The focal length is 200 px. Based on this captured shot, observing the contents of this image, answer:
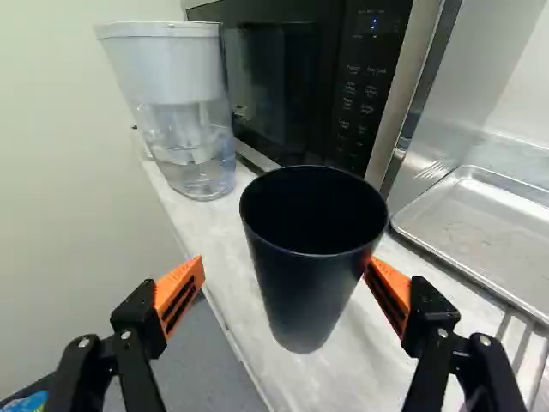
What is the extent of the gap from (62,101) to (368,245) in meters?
0.716

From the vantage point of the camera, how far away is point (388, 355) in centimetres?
20.5

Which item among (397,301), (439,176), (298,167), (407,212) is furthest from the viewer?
(439,176)

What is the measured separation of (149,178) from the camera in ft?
1.600

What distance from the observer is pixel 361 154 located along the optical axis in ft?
0.752

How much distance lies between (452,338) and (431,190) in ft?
1.153

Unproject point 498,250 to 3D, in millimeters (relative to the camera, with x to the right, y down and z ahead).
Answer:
(326, 53, 302)

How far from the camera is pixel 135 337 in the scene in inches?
4.02

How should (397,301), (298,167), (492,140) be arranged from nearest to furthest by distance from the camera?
(397,301), (298,167), (492,140)

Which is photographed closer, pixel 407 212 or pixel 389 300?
pixel 389 300

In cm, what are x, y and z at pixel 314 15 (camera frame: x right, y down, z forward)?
(3.2, -20.2, 20.4)

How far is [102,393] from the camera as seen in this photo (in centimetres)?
9.8

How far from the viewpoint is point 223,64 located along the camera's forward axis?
29.6cm

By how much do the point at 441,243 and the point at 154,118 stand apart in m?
0.472

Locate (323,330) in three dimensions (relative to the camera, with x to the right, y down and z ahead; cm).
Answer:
(3.4, 9.6, 16.9)

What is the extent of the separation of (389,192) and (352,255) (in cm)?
19.0

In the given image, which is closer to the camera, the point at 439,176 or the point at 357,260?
the point at 357,260

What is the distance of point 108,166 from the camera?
575 mm

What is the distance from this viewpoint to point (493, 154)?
0.428 metres

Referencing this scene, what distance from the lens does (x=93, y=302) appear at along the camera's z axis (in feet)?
2.618

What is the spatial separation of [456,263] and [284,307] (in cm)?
25.1

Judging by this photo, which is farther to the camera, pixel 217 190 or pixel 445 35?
pixel 217 190

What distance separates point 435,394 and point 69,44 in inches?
29.82
